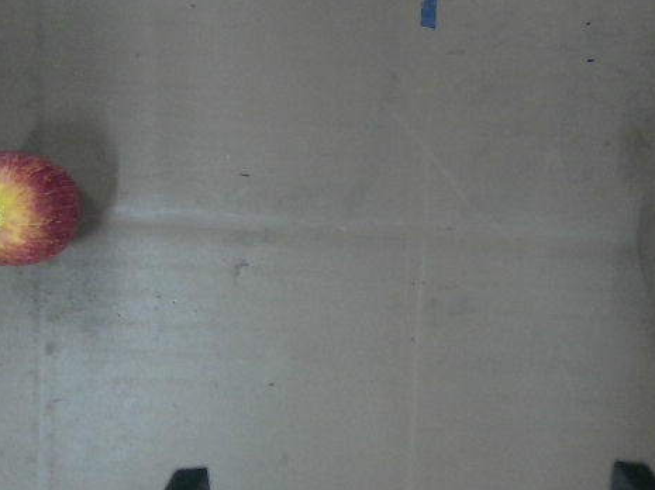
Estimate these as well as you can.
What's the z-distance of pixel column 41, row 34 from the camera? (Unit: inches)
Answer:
about 16.9 in
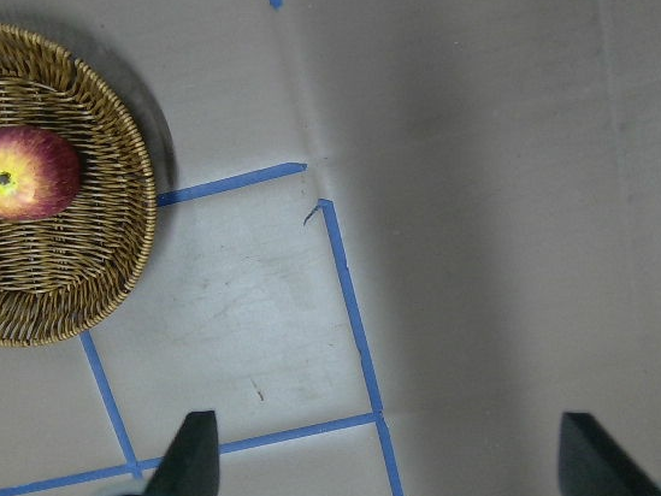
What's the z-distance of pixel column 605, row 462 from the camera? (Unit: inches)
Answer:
about 4.7 in
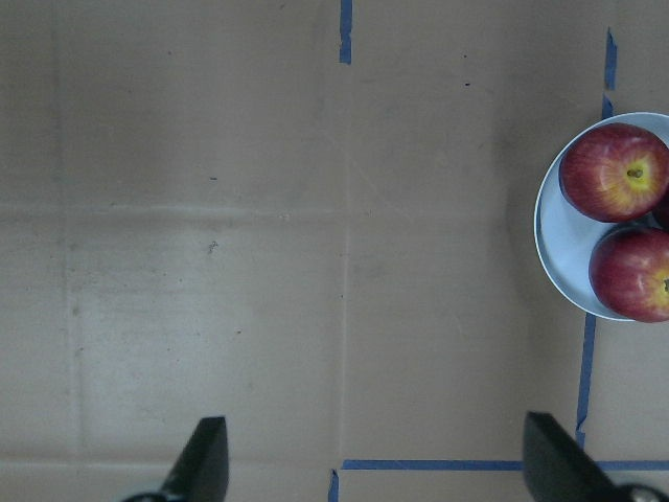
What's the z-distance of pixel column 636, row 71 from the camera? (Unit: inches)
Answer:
about 16.8 in
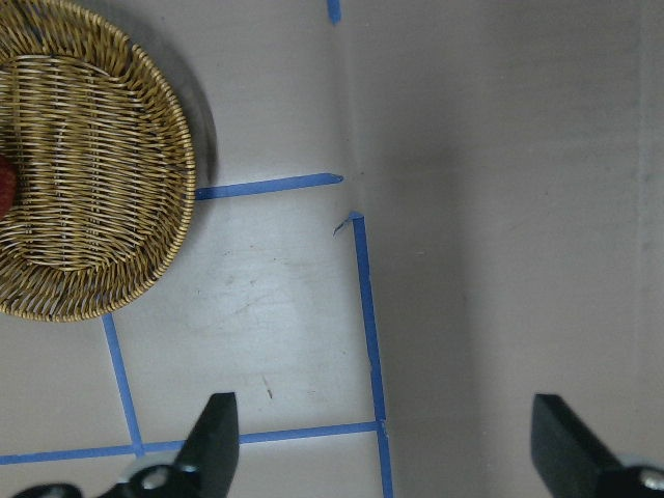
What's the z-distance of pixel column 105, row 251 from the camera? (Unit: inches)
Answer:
about 16.5 in
